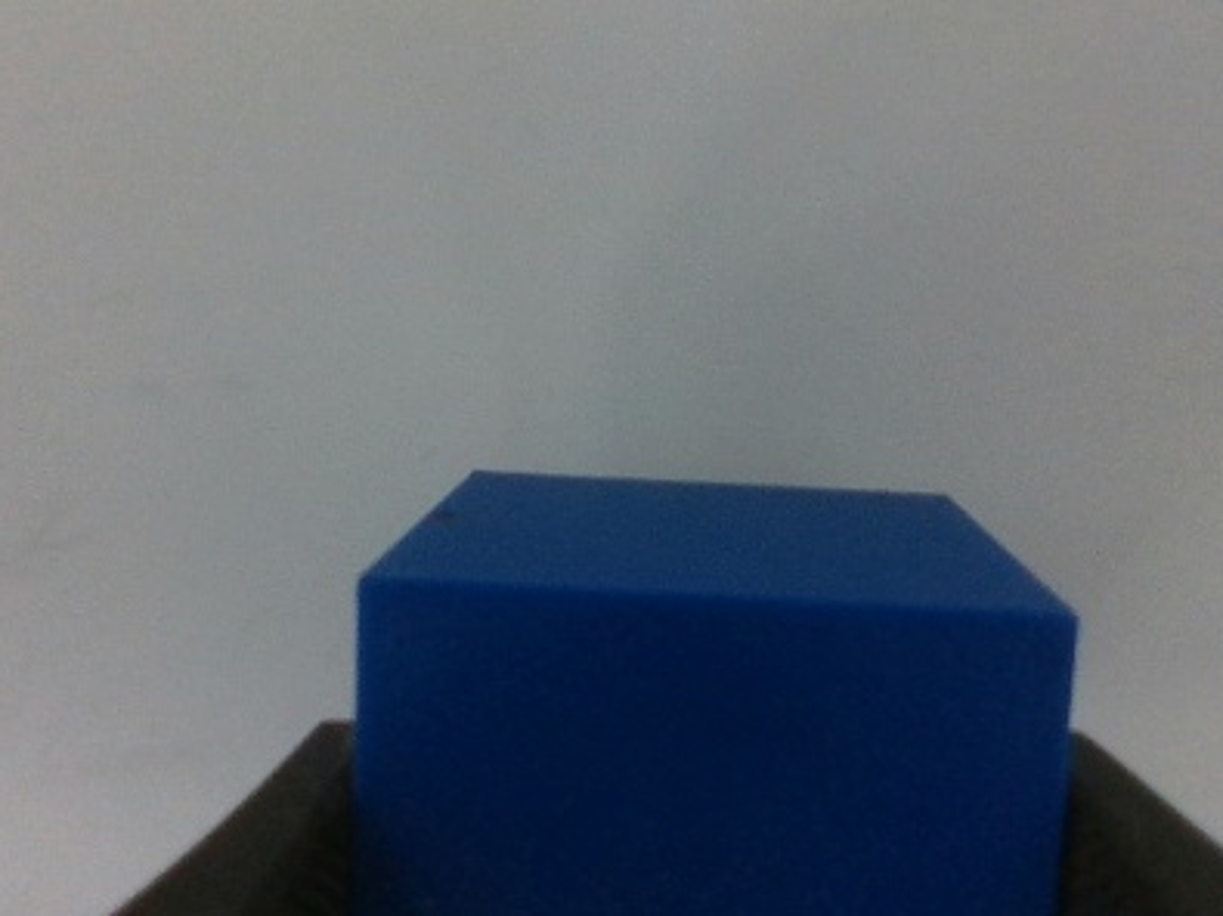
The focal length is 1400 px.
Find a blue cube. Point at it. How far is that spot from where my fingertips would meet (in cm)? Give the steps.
Where the fingertips would meet: at (678, 842), depth ≈ 11.9 cm
Blue cube: at (719, 685), depth ≈ 10.3 cm
Forward = object depth - fingertip depth = 10.3 - 11.9 = -1.6 cm
Right of the fingertips ≈ 0.2 cm
Down from the fingertips ≈ -1.6 cm
Total distance = sqrt(forward^2 + right^2 + down^2) = sqrt((-1.6)^2 + 0.2^2 + (-1.6)^2) = 2.3 cm
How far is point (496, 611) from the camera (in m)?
0.10
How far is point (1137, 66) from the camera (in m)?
0.15
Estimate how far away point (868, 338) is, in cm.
15.8
